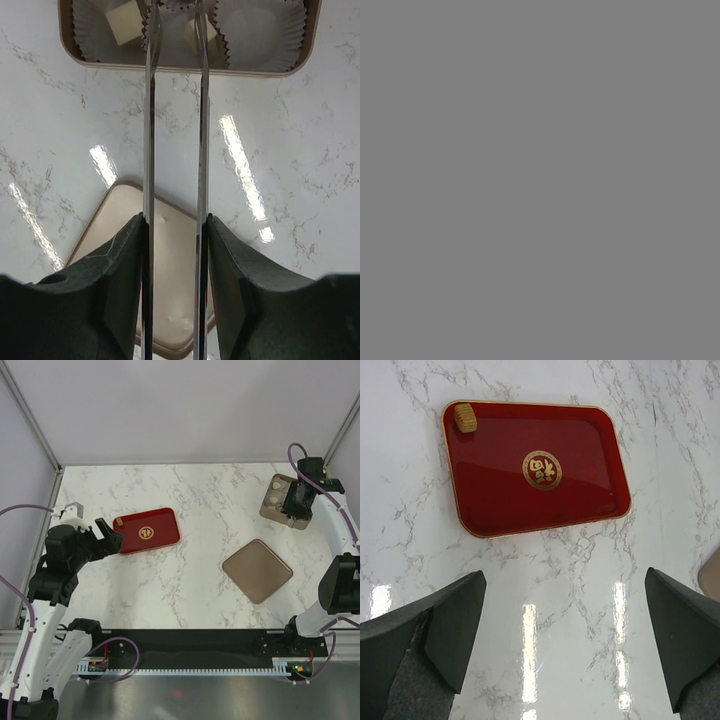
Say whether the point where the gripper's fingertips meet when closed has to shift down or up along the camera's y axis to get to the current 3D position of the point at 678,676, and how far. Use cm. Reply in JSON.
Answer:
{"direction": "down", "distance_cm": 3.1}

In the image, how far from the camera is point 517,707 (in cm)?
33.9

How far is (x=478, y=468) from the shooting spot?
14.40 inches

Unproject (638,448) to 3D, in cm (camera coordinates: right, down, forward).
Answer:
(15.9, -14.7, 46.1)

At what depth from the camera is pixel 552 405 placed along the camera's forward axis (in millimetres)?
397

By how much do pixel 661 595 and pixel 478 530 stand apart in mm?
265

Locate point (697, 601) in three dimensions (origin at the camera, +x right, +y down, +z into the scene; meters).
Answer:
(0.053, 0.021, 0.094)

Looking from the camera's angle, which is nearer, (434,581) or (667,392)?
(434,581)

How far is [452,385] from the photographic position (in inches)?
14.71

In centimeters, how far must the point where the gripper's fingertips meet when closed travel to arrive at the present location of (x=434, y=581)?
22.4

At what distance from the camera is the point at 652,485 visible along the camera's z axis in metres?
0.459

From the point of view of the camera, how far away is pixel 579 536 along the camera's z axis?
401 mm

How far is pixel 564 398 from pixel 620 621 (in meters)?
0.331

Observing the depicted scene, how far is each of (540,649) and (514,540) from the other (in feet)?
0.451

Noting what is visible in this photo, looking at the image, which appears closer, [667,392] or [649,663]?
[649,663]

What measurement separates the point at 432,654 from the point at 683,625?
8.4cm

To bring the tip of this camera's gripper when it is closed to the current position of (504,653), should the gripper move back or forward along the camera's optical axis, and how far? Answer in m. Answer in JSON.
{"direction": "forward", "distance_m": 0.195}

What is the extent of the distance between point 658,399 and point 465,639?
0.525m

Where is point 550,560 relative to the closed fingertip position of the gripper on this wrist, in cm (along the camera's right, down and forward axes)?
(0.2, 0.7, 23.2)

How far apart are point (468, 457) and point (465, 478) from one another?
2.8 centimetres

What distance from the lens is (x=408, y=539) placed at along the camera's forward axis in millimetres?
329

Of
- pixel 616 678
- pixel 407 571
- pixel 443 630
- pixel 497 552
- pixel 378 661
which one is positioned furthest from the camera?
pixel 616 678

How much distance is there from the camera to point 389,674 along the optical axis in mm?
75

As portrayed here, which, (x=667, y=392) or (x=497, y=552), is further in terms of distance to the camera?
(x=667, y=392)

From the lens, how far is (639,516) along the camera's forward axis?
44.1 centimetres

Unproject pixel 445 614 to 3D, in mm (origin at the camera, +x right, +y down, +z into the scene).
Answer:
(-33, 26, 106)

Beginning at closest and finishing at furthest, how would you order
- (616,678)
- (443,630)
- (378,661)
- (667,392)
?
(378,661) < (443,630) < (616,678) < (667,392)
